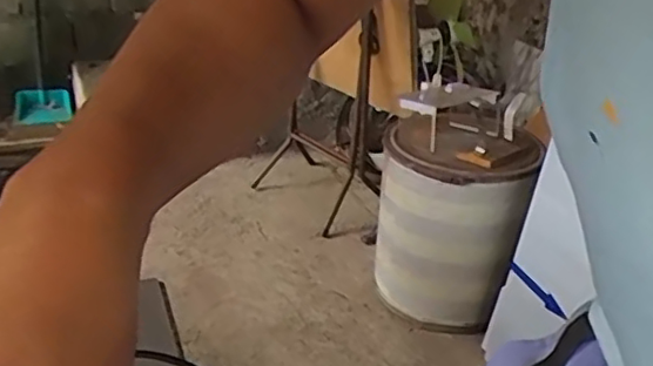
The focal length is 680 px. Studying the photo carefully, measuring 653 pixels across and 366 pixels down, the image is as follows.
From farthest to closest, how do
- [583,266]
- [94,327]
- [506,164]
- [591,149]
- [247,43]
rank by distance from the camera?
[506,164]
[583,266]
[247,43]
[591,149]
[94,327]

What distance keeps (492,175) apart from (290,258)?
0.722m

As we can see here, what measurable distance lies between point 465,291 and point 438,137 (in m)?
0.391

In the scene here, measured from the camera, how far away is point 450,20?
6.592ft

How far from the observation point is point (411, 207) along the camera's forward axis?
1719mm

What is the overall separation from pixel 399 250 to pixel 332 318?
26.2cm

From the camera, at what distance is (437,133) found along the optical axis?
5.546 feet

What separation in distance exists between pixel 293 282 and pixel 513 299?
655 mm

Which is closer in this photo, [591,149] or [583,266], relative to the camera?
[591,149]

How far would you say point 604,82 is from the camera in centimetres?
26.9

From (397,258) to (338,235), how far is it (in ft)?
1.621

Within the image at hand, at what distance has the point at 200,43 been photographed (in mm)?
356

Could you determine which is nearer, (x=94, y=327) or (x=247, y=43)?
(x=94, y=327)

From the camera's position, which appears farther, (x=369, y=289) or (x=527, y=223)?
(x=369, y=289)

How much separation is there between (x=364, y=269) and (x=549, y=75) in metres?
1.742

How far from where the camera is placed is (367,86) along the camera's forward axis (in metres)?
2.109

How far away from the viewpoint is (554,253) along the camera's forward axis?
4.755 ft

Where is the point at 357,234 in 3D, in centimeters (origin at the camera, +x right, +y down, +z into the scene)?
(10.2, 16.7, 220.4)

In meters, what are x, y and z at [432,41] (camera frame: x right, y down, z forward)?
(0.321, -0.427, 2.040)

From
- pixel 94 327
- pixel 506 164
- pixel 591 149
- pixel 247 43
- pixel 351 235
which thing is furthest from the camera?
pixel 351 235

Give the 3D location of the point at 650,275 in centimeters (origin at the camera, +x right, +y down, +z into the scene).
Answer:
(13.9, 4.0, 29.1)

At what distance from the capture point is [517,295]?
154.8 centimetres

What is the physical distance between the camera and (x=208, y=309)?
5.925 ft
